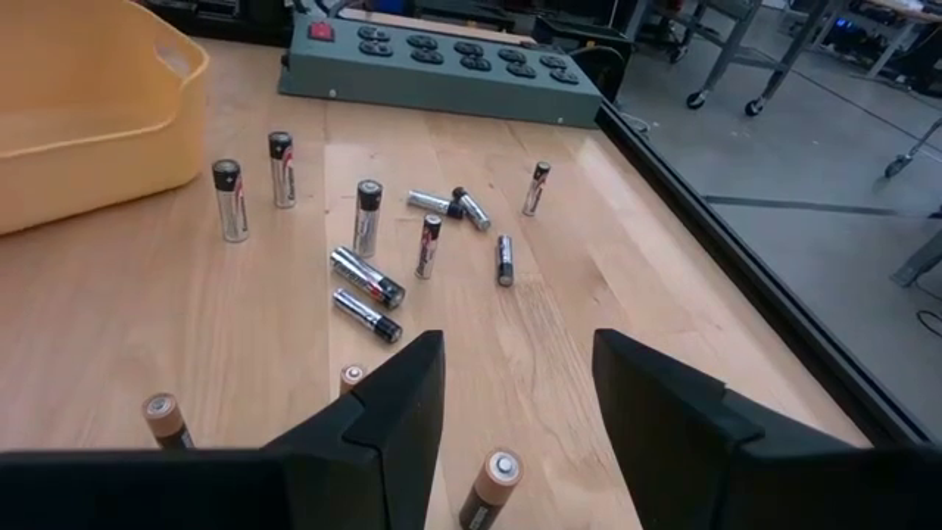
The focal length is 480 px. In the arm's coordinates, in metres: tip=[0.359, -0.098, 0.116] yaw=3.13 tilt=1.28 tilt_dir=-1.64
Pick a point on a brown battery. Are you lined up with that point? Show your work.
Brown battery: at (162, 410)
Spot straight below the gripper: below the picture
Gap right in the picture ~ -0.103 m
Gap up in the picture ~ 0.022 m
Picture right, in the arm's axes = (cos(yaw), sin(yaw)) = (cos(3.13), sin(3.13)) = (-1.000, 0.012)
Picture up, in the arm's axes = (-sin(yaw), cos(yaw)) = (-0.012, -1.000)
Move = gap right * picture right + gap up * picture up = -0.103 * (-1.000, 0.012) + 0.022 * (-0.012, -1.000) = (0.103, -0.023) m
Target = tip + move = (0.359, -0.098) + (0.103, -0.023) = (0.462, -0.121) m
Length of the move = sqrt(0.103**2 + (-0.023)**2) = 0.106 m
Lined up (within 0.02 m)? 0.106 >= 0.02, so no
